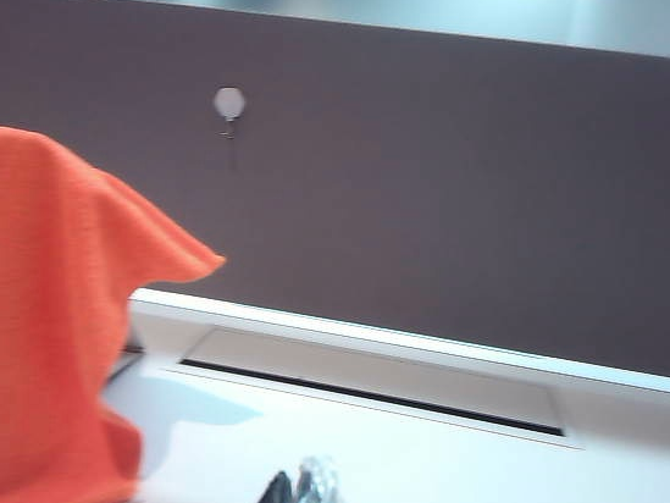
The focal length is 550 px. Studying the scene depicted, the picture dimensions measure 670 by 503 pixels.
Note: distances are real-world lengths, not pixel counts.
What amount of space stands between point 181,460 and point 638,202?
48.3 centimetres

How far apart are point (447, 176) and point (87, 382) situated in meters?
0.39

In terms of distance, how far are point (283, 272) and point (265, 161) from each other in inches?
5.05

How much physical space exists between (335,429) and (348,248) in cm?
21.6

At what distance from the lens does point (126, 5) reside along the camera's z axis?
0.60 m

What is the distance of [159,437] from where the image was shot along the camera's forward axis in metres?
0.44

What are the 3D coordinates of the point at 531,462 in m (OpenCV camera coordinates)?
(0.164, 0.175, 0.456)

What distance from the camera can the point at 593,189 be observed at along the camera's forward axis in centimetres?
55.4

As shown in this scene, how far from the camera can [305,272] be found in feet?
2.10

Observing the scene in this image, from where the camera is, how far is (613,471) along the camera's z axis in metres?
0.46

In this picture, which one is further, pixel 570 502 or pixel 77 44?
pixel 77 44

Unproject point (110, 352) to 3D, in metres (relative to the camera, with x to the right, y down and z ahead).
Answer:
(-0.140, 0.063, 0.350)

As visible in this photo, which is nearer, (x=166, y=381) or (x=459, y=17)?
(x=166, y=381)

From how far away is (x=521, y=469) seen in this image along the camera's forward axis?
44.5 cm

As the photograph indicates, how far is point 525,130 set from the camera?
1.812ft

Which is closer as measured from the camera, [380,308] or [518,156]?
[518,156]

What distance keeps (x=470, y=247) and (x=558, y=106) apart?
16.2cm

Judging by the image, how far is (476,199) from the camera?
1.900ft

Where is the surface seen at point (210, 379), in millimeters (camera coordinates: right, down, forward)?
(-119, 122, 531)

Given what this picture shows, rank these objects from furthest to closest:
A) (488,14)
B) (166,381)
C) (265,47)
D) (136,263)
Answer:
(488,14) > (265,47) > (166,381) > (136,263)

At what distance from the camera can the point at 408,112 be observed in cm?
57.0

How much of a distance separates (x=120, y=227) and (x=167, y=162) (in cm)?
29.0

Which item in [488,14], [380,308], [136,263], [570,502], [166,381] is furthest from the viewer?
[488,14]
